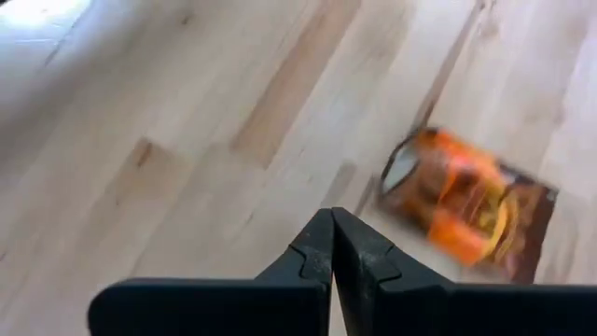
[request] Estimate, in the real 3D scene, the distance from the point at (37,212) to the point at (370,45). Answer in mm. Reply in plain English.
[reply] Taking depth into account, the point at (37,212) and the point at (370,45) are 260mm apart.
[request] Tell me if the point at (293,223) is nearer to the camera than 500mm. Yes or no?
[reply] yes
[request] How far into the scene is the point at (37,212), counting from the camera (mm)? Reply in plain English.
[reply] The z-distance from the camera to the point at (37,212) is 192mm.
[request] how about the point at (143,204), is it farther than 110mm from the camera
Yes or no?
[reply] yes
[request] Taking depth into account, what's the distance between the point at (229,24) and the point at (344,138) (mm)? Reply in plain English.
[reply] The Euclidean distance from the point at (229,24) to the point at (344,138) measures 124mm.
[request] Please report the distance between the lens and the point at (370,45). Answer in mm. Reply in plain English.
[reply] The camera is separated from the point at (370,45) by 234mm.
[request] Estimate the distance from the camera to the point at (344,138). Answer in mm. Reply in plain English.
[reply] Along the camera's viewing axis, the point at (344,138) is 218mm out.
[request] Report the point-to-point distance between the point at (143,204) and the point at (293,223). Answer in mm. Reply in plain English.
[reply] Measured point to point, the point at (143,204) and the point at (293,223) are 100mm apart.
